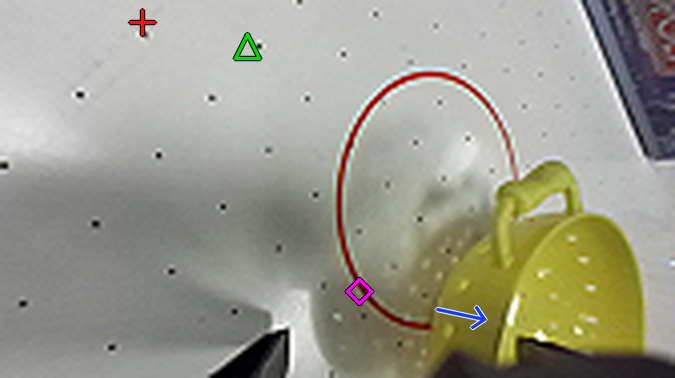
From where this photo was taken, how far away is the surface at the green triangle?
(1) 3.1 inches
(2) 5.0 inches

(2) 5.0 inches

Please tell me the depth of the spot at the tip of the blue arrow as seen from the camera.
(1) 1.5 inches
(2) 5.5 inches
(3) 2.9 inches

(2) 5.5 inches

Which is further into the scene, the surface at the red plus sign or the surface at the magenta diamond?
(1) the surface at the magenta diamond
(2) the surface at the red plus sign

(1) the surface at the magenta diamond

